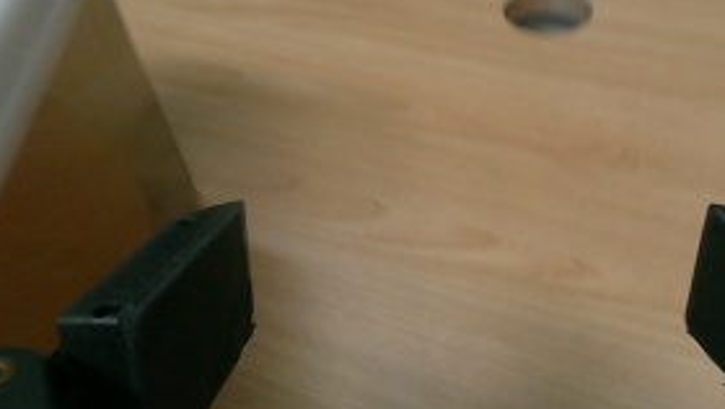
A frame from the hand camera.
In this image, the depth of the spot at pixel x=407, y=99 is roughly 28.0 cm.
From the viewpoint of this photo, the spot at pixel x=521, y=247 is 21.2 cm away.
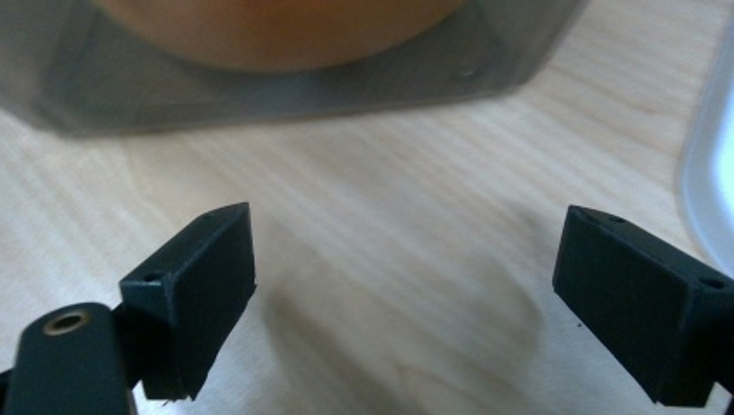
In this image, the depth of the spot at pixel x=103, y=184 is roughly 12.7 cm.
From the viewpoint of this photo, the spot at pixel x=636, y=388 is 9.7 cm away.
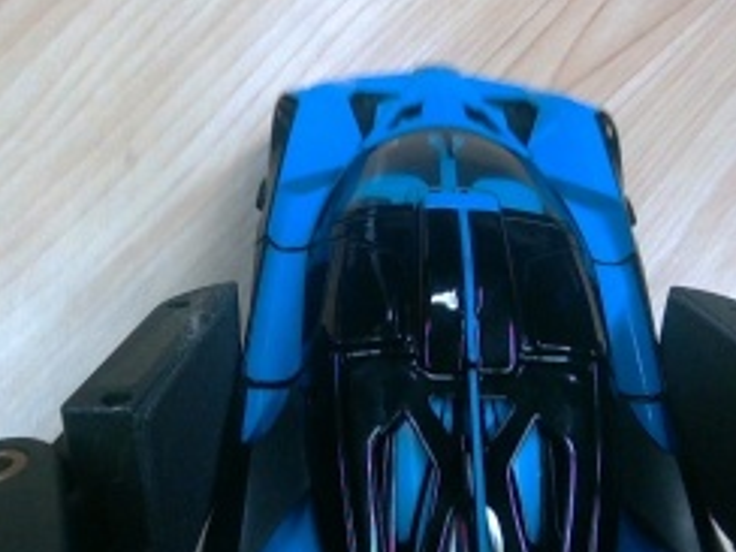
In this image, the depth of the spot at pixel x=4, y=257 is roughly 14.3 cm.
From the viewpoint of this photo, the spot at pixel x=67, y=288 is 14.1 cm away.
